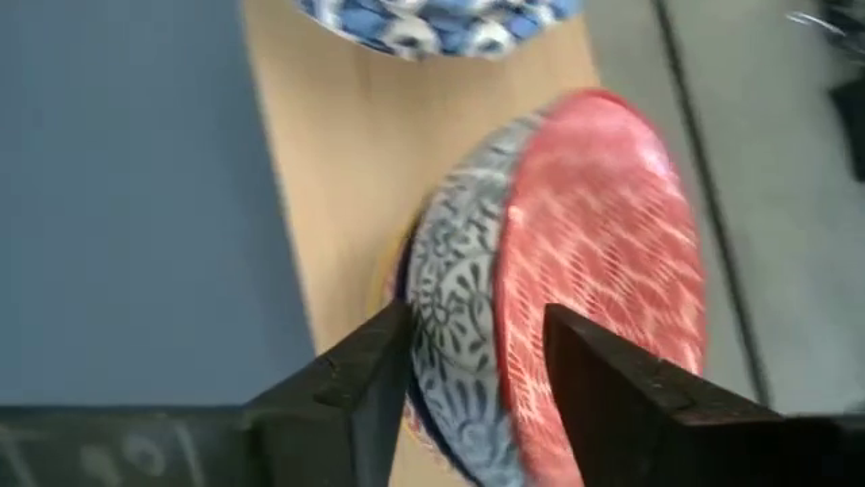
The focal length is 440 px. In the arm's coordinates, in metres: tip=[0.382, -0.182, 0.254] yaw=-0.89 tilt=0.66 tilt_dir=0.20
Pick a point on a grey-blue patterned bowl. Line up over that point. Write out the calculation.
Grey-blue patterned bowl: pixel (453, 311)
Spot straight below the gripper: (479, 321)
Gap right in the picture: about -0.009 m
Gap up in the picture: about 0.001 m
Picture right, in the arm's axes = (cos(yaw), sin(yaw)) = (cos(-0.89), sin(-0.89)) = (0.629, -0.777)
Picture up, in the arm's axes = (-sin(yaw), cos(yaw)) = (0.777, 0.629)
Move = gap right * picture right + gap up * picture up = -0.009 * (0.629, -0.777) + 0.001 * (0.777, 0.629) = (-0.005, 0.008) m
Goal = tip + move = (0.382, -0.182) + (-0.005, 0.008) = (0.377, -0.174) m
Distance to move = sqrt((-0.005)^2 + 0.008^2) = 0.009 m
Lined up before moving (within 0.02 m)? 0.009 < 0.02, so yes
